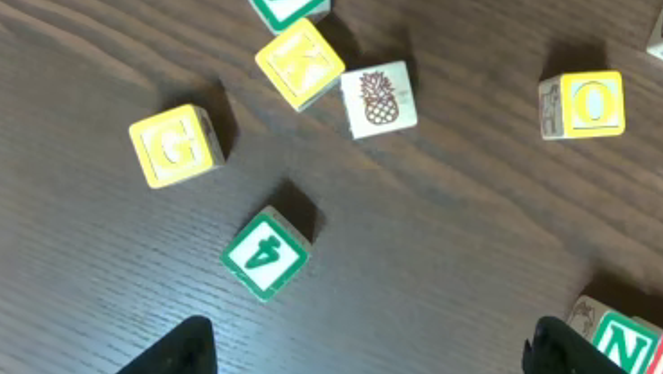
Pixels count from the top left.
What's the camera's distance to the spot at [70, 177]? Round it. That's 29 centimetres.
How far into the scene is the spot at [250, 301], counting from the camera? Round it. Estimated at 30 centimetres.
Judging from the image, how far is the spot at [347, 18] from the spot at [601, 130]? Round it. Around 13 centimetres, point to point.
